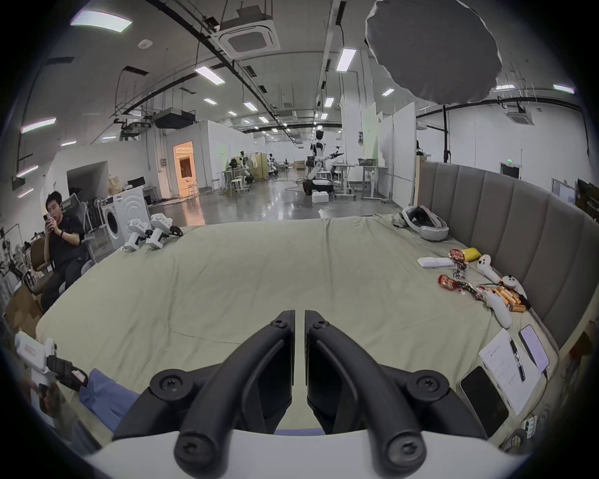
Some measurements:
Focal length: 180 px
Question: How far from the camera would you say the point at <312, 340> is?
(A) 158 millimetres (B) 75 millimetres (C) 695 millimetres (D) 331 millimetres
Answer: (B)

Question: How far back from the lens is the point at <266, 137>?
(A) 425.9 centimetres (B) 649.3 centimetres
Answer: (B)

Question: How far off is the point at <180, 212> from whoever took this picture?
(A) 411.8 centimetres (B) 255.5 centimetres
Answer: (A)

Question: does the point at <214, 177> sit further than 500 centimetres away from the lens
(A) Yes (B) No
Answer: (A)

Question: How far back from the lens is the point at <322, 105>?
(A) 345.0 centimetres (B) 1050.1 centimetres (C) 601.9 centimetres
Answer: (C)

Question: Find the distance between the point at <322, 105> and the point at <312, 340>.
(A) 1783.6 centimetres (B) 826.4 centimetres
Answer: (B)

